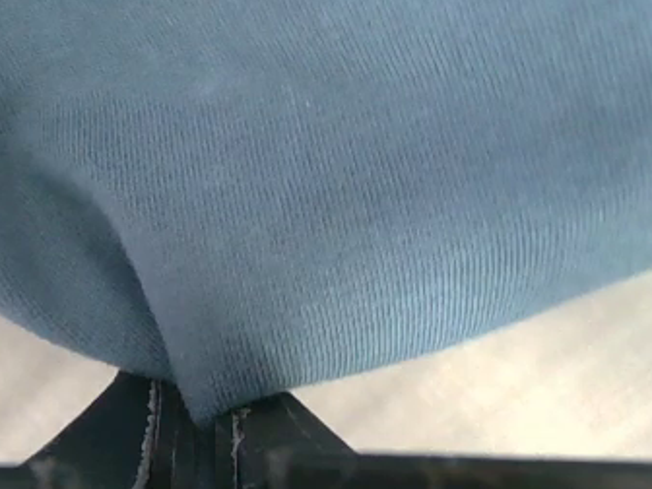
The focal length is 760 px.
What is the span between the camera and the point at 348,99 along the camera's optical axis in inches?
4.73

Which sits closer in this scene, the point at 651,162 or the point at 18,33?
the point at 18,33

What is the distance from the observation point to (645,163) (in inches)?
5.09

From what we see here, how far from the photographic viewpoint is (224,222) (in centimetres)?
11.6

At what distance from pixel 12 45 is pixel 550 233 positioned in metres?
0.088

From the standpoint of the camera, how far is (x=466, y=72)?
0.401 ft

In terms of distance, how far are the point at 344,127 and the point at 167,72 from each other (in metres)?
0.029

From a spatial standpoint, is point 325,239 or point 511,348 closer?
point 325,239

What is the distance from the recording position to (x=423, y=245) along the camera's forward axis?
0.397ft

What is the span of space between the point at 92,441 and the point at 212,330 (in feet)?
0.114

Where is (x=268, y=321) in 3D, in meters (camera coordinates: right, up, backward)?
(-0.009, -0.012, -0.116)

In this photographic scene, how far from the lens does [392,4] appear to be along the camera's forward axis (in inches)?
4.66

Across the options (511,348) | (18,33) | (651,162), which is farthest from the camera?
(511,348)

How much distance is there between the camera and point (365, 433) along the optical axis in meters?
0.181

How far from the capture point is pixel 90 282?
0.382 ft

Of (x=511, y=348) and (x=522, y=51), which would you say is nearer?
(x=522, y=51)

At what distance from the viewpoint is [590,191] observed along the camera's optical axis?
5.02 inches

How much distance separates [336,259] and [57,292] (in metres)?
0.044

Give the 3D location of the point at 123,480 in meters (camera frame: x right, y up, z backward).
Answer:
(-0.019, -0.022, -0.070)

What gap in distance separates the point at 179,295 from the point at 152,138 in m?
0.024

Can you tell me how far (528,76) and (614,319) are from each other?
0.073 meters

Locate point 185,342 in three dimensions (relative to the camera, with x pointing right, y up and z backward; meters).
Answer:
(-0.021, -0.015, -0.114)

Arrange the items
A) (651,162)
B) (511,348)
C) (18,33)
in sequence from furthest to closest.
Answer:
(511,348)
(651,162)
(18,33)
